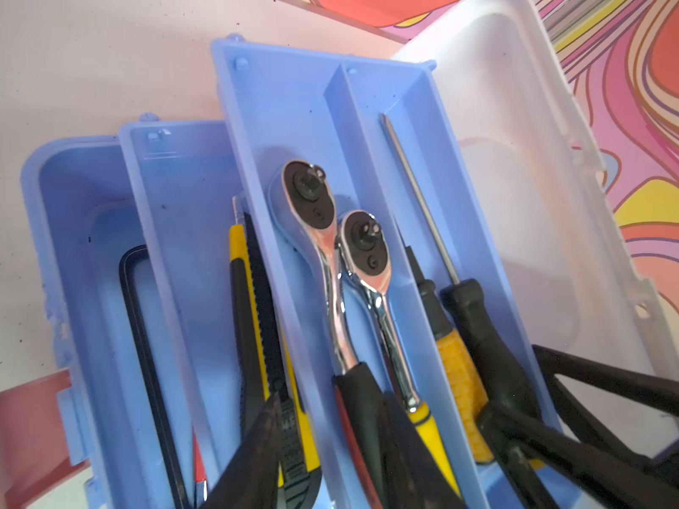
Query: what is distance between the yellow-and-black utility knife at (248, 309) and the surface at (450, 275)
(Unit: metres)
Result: 0.108 m
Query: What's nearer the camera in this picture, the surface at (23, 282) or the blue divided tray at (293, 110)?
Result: the blue divided tray at (293, 110)
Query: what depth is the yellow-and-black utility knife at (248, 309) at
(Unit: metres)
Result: 0.132 m
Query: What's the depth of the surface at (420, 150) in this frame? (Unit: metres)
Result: 0.176 m
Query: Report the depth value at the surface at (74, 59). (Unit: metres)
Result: 0.218 m
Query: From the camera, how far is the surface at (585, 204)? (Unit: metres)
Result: 0.164 m
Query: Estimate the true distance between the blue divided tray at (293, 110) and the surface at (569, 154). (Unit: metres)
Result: 0.153 m
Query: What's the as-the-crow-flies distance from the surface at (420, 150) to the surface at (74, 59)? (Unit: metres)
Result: 0.281 m
